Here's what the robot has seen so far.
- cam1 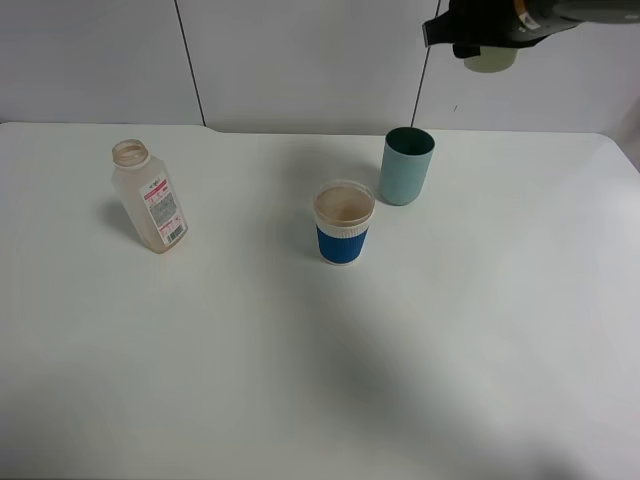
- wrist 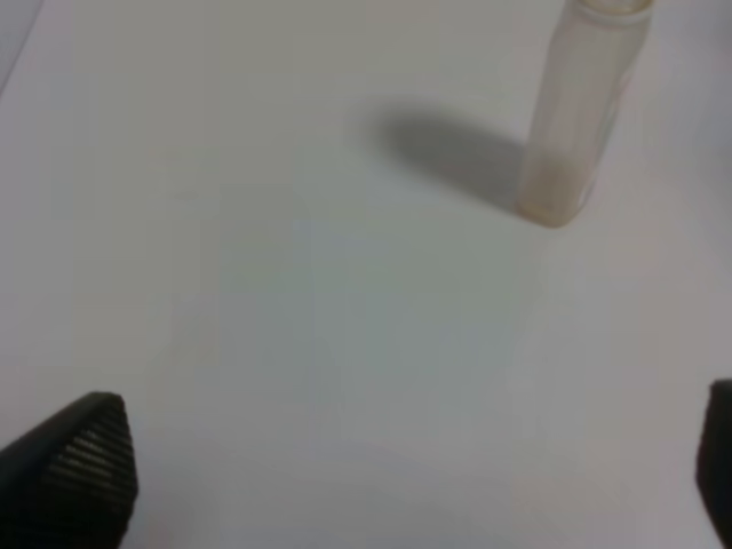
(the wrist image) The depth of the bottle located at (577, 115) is 0.341 metres.
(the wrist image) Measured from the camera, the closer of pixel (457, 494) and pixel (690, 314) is pixel (457, 494).
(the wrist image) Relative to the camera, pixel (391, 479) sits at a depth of 0.305 metres.
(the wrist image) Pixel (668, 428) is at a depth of 0.318 metres.
